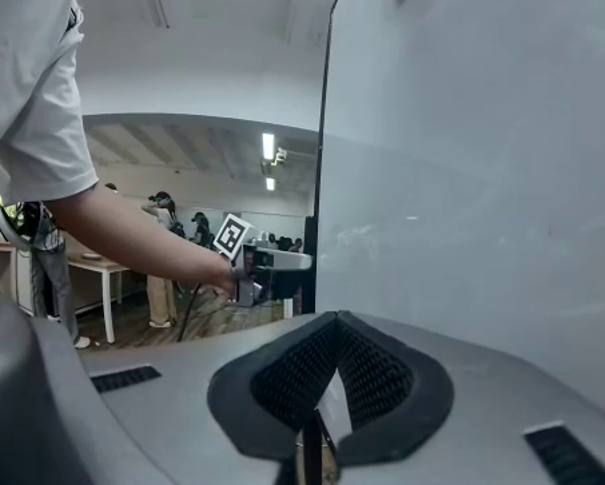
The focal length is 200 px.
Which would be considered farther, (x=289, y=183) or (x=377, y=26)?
(x=289, y=183)

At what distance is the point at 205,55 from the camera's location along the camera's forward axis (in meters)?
1.545

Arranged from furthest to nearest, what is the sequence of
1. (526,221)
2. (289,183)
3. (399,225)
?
(289,183) > (399,225) > (526,221)

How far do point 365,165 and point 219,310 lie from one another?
3513mm

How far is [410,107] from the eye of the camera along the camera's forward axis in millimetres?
130

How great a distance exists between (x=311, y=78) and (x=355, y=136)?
217.1cm

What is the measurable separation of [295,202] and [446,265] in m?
5.262

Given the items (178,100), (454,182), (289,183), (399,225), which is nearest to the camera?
(454,182)

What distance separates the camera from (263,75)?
1661 millimetres

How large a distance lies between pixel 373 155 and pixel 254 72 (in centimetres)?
225.0

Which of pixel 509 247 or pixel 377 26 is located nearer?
pixel 509 247

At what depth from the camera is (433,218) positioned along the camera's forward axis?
0.386 ft

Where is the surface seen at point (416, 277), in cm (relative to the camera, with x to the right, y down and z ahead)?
(8.2, 2.8, 13.4)

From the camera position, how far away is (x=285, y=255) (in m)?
0.311

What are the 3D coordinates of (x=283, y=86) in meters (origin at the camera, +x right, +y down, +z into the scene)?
(-0.245, -1.551, 1.697)

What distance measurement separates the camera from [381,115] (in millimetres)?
172

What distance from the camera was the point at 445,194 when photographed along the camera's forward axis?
0.106 meters

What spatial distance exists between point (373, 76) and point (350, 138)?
0.275 ft

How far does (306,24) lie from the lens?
1.350 metres

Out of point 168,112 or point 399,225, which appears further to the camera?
point 168,112

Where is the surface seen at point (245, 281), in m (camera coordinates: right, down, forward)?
(-0.098, 0.067, 0.350)

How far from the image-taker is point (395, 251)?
0.518 feet

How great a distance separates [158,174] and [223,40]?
14.330ft
